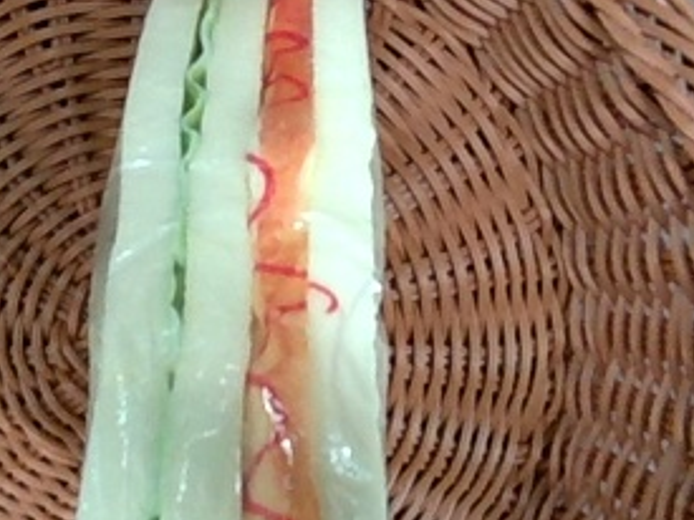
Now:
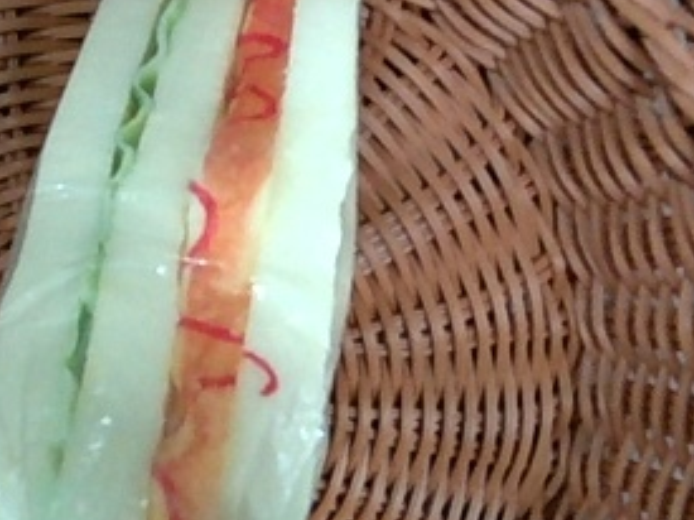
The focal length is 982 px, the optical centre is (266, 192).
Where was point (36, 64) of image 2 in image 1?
[88, 61]
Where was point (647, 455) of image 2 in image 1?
[629, 375]
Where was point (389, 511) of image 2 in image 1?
[408, 437]
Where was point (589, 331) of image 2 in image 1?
[575, 273]
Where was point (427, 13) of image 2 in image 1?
[420, 2]
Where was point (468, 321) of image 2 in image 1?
[468, 267]
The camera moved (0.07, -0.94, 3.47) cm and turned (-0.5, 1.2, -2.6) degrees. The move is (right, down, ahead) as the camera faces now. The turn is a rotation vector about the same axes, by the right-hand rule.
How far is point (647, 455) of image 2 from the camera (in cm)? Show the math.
In image 1: (629, 375)
Lens distortion: small
Without the rotation = (629, 375) rotated by (0.5, -1.2, 2.6) degrees = (597, 380)
Parallax in y = 380 - 455 = -75 px
Pixels from centre = 380 - 192 = 188 px
Depth = (focal length * move down - pixels from centre * move ahead) / parallax = (982 * (-0.94) - 188 * 3.47) / (-75) = (-923.08 - 652.36) / (-75) = -1575.44 / (-75) = 21.0 cm
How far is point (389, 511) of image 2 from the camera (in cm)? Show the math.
In image 1: (408, 437)
Lens distortion: small
Without the rotation = (408, 437) rotated by (0.5, -1.2, 2.6) degrees = (376, 433)
Parallax in y = 433 - 511 = -78 px
Pixels from centre = 433 - 192 = 241 px
Depth = (focal length * move down - pixels from centre * move ahead) / parallax = (982 * (-0.94) - 241 * 3.47) / (-78) = (-923.08 - 836.27) / (-78) = -1759.35 / (-78) = 22.6 cm
